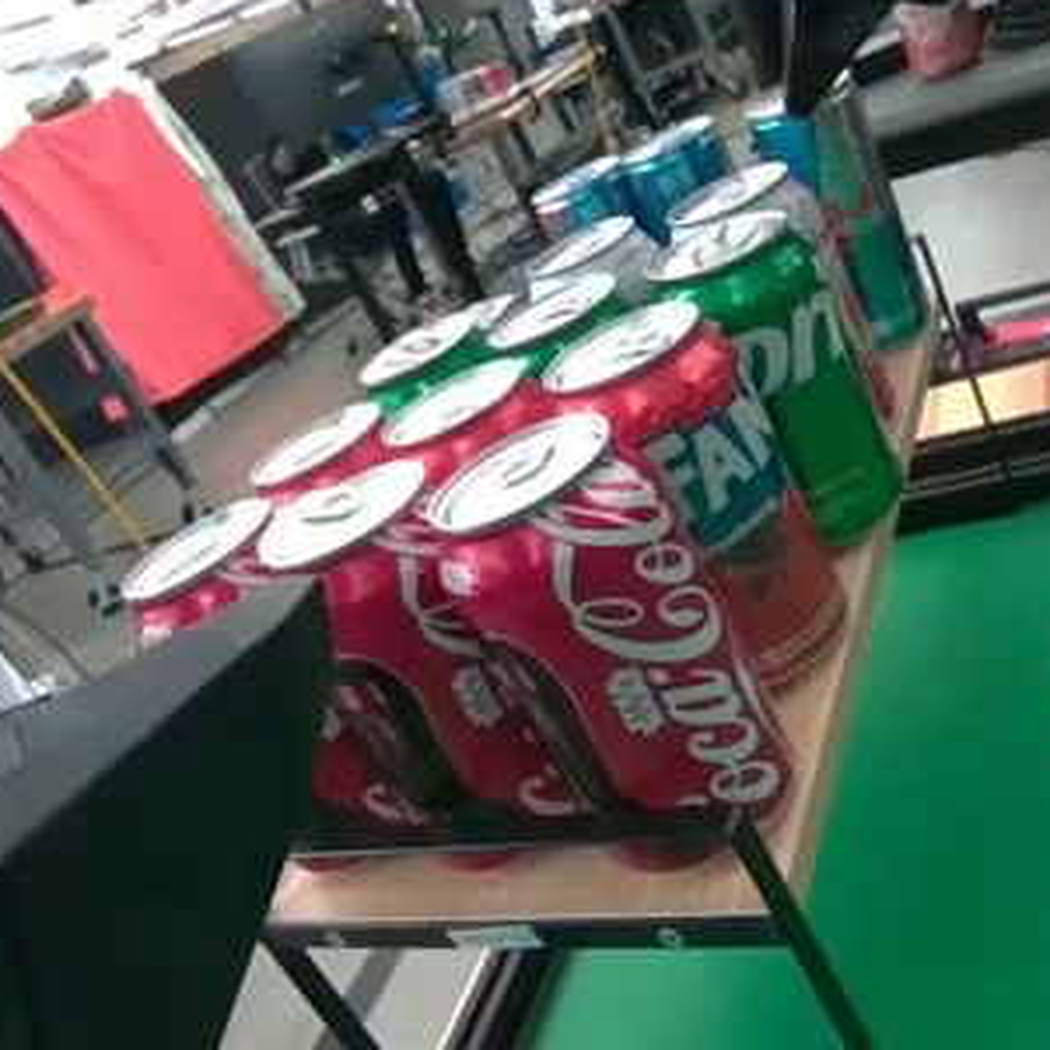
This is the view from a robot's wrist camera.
Q1. For a person standing where the camera is and facing the same way, which hand, right or left, is nearer to the green can at pixel (736,264)? Answer in JSON.
A1. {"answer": "right"}

Q2. Name the side of the green can at pixel (736,264) where the silver lid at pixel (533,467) is, left or right. Answer in JSON.
A2. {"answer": "left"}

